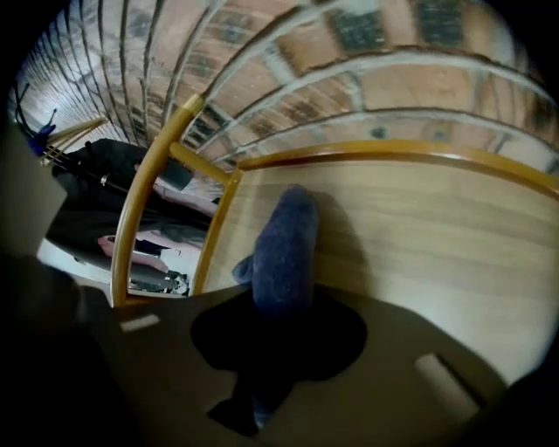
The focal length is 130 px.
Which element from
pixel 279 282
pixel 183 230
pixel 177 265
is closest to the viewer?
pixel 279 282

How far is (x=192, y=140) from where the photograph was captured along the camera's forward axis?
0.28m

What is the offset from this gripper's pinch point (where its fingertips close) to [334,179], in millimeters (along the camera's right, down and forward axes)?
(57, -90, 6)

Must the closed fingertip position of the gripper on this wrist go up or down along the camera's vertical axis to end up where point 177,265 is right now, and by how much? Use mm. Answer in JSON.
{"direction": "down", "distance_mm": 898}

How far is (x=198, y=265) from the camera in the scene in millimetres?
189

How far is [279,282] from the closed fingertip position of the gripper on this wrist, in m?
0.05

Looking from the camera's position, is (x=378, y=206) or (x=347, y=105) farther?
(x=347, y=105)

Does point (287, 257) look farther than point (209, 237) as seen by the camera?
No

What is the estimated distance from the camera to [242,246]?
0.16m

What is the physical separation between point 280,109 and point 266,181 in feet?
0.33

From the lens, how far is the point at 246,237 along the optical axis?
15.9 centimetres

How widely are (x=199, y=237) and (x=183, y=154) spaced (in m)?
0.47

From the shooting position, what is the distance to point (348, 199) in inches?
3.97

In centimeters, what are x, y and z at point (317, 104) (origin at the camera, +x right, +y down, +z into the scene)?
(4.5, -13.7, 12.4)

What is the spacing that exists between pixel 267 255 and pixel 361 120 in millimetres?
182

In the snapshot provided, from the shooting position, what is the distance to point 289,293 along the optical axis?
0.203ft

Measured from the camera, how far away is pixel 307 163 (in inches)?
5.37

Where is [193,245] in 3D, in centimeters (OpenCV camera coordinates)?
(-39.2, 12.0, 53.2)

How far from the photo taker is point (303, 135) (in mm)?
183

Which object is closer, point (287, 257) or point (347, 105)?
point (287, 257)

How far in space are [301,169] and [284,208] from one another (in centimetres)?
7.3

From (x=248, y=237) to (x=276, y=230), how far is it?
0.301 feet

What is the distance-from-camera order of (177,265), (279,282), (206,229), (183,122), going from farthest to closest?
1. (177,265)
2. (206,229)
3. (183,122)
4. (279,282)

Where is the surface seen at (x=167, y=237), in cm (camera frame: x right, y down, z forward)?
(-47.0, 7.7, 45.1)

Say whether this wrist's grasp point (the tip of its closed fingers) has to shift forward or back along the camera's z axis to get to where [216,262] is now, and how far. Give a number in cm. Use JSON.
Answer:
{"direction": "forward", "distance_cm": 7.6}

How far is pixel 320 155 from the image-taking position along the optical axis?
0.12 metres

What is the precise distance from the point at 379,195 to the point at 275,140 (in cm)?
19.4
